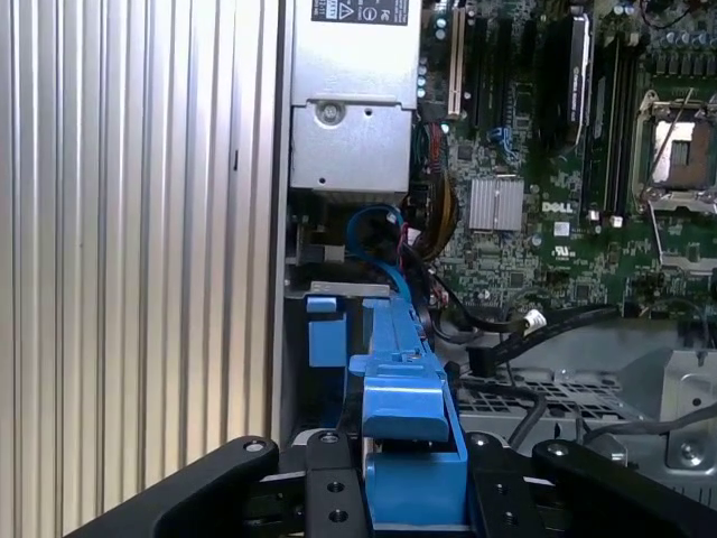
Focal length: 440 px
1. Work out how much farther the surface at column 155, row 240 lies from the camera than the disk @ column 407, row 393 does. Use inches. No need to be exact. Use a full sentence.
In this image, the surface at column 155, row 240 is behind the disk @ column 407, row 393 by roughly 12 inches.
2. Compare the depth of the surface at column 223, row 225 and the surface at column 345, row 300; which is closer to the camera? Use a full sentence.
Between the surface at column 345, row 300 and the surface at column 223, row 225, the nearer to the camera turns out to be the surface at column 345, row 300.
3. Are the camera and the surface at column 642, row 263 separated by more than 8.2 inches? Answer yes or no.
Yes.
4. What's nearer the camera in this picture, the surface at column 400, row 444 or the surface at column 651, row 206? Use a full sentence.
Looking at the surface at column 400, row 444 and the surface at column 651, row 206, what sits nearer the lens is the surface at column 400, row 444.
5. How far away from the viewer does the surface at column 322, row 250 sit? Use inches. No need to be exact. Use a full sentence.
The scene depth at the surface at column 322, row 250 is 11 inches.
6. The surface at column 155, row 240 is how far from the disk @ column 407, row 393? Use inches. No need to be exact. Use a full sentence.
The disk @ column 407, row 393 and the surface at column 155, row 240 are 14 inches apart.
